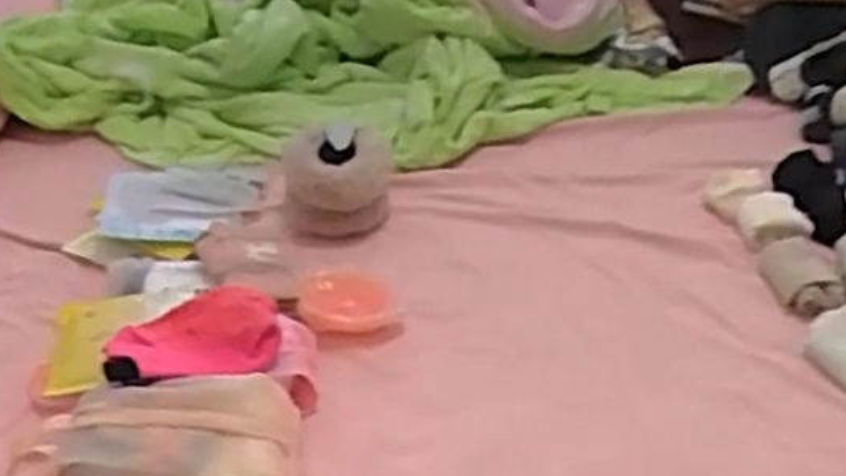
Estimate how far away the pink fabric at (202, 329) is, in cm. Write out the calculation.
Edges: (103, 349), (281, 332)
Physical size ≈ 18.5 cm
Size in the image = √((281 − 103)² + (349 − 332)²) = 179 px
Focal length ≈ 1050 px
Depth = focal length × physical size / size in the image = 1050 × 18.5 / 179 = 108.5 cm
